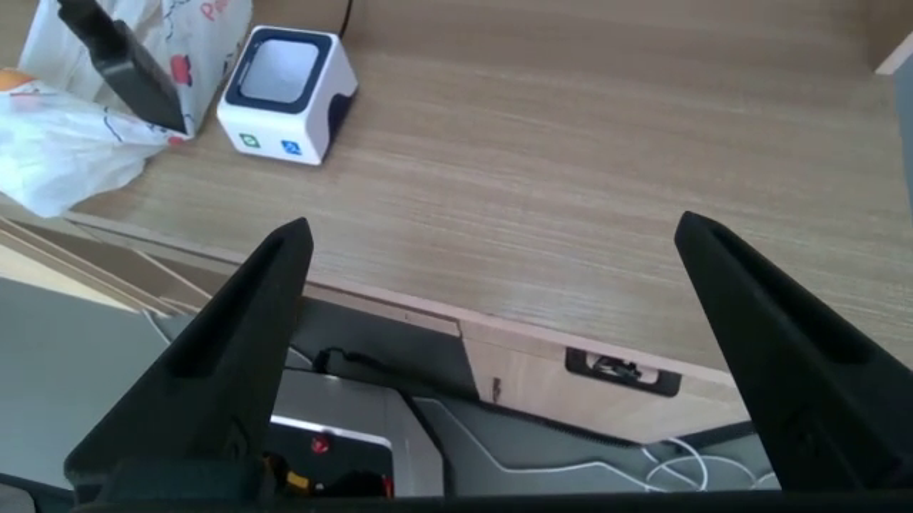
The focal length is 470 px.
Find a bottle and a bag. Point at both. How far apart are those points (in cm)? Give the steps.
Bottle: pixel (134, 76), depth ≈ 41.9 cm
Bag: pixel (77, 144), depth ≈ 43.1 cm
Gap across the image ≈ 8.6 cm
Depth gap = 43.1 - 41.9 = 1.2 cm
Total distance = sqrt(gap across the image^2 + depth gap^2) = sqrt(8.6^2 + 1.2^2) = 8.7 cm
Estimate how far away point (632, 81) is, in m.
0.479
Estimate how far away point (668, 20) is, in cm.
51.6
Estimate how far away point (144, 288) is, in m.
1.023
